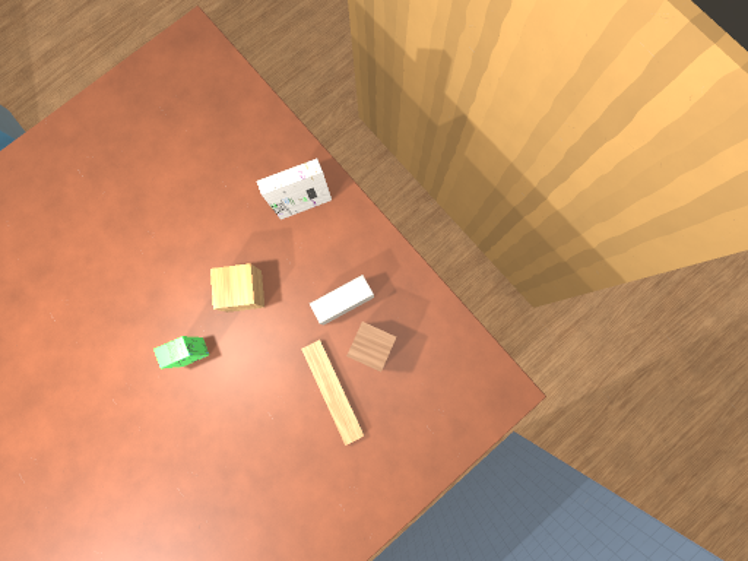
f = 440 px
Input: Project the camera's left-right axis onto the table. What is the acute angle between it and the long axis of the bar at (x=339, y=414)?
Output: 64 deg
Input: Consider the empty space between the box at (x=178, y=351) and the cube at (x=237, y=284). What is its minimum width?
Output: 5.6 centimeters
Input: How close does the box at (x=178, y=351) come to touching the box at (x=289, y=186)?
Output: 23.4 centimeters
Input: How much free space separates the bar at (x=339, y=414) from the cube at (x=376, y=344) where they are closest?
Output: 3.1 centimeters
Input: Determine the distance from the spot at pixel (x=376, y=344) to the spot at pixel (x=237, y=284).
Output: 23.1 centimeters
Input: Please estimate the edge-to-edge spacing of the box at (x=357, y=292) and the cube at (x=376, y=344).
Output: 2.9 centimeters
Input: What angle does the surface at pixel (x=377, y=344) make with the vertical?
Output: 90 deg
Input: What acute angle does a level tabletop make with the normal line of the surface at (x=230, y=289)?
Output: 90 deg
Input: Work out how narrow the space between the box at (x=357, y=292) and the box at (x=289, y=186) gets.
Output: 14.8 centimeters
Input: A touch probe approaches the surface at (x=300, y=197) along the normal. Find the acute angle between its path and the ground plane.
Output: 0 deg
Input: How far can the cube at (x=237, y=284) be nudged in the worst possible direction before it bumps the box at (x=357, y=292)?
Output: 8.1 centimeters
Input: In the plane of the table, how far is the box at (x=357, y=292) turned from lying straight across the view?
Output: 29 deg
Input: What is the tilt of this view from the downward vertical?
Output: 9 deg
